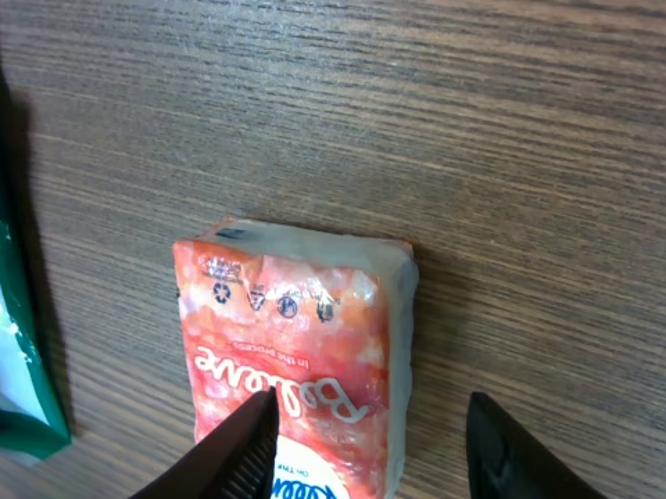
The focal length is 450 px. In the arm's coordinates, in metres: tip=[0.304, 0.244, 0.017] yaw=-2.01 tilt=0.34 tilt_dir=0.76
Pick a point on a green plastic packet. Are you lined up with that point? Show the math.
Green plastic packet: pixel (25, 427)
Going straight down, the gripper lands at: (373, 408)
Error right in the image ≈ -0.164 m
Error up in the image ≈ -0.070 m
Image right, in the arm's axes = (cos(yaw), sin(yaw)) = (cos(-2.01), sin(-2.01)) = (-0.425, -0.905)
Image up, in the arm's axes = (-sin(yaw), cos(yaw)) = (0.905, -0.425)
Move = error right × image right + error up × image up = -0.164 × (-0.425, -0.905) + (-0.070) × (0.905, -0.425) = (0.006, 0.178) m
New position = tip + move = (0.304, 0.244) + (0.006, 0.178) = (0.310, 0.422) m
Distance to move = √(0.006² + 0.178²) = 0.178 m
Lined up (within 0.02 m)? 0.178 ≥ 0.02, so no
